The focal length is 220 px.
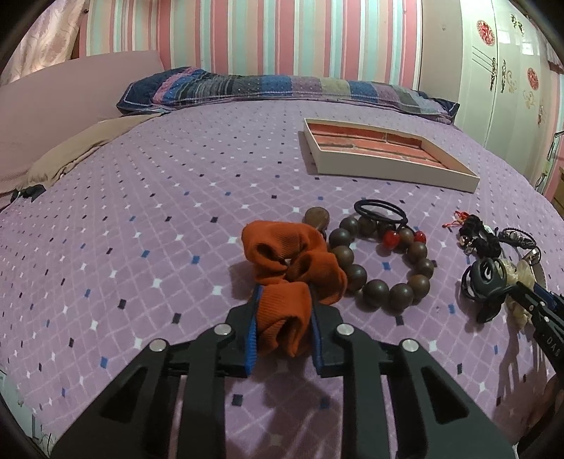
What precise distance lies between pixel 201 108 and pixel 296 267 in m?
1.050

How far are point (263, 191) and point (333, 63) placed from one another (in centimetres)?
173.4

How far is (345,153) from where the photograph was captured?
27.0 centimetres

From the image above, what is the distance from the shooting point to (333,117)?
2.040ft

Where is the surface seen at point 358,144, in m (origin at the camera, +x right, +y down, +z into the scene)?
(0.159, -0.181, 0.409)

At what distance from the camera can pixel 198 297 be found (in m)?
0.143

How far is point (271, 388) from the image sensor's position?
104mm

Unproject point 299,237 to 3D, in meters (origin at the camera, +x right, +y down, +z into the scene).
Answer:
(0.010, 0.003, 0.124)

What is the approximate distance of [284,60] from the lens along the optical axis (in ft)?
4.365

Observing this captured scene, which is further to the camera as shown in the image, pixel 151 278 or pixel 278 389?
pixel 151 278

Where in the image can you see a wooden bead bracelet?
(384, 261)

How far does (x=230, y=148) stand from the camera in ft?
1.244

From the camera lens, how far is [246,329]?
0.075 m

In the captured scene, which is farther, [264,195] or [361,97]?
[361,97]

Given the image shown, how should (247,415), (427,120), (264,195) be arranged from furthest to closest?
1. (427,120)
2. (264,195)
3. (247,415)

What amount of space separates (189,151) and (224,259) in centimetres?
30.1

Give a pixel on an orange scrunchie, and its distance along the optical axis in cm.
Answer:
[289,268], 11.9 cm

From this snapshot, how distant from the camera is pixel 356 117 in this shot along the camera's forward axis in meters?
0.670

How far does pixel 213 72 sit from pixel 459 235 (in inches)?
76.56
